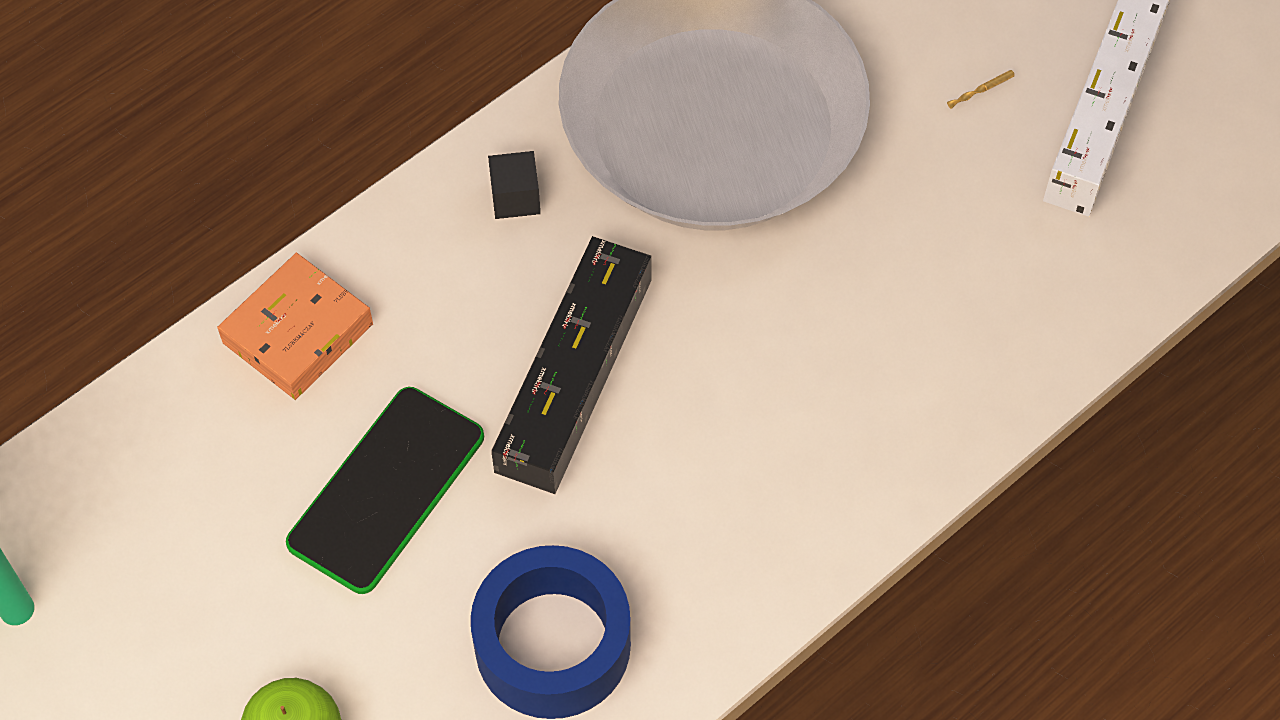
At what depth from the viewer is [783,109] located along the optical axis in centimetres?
176.8

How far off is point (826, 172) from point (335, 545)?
0.471 meters

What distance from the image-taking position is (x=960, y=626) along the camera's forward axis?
95.40 inches

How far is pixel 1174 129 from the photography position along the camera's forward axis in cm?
176.3

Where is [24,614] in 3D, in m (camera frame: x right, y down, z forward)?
(-0.427, 0.177, 1.555)

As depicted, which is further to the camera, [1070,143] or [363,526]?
[1070,143]

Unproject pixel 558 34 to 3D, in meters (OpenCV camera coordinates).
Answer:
(-0.102, -0.408, 2.806)

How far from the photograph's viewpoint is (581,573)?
152.9cm

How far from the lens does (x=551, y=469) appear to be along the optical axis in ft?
5.180

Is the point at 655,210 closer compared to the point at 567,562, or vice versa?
the point at 567,562

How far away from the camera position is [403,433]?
1625 millimetres

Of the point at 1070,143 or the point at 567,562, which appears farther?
the point at 1070,143

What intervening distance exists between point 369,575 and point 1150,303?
24.28 inches

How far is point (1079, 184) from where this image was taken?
169.3cm

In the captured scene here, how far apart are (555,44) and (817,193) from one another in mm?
1175

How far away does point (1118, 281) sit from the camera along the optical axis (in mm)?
1696

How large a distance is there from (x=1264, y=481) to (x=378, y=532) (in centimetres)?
127.5

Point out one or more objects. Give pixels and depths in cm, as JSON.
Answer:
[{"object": "phone", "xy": [385, 490], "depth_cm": 160.3}, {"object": "box", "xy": [295, 325], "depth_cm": 164.8}]
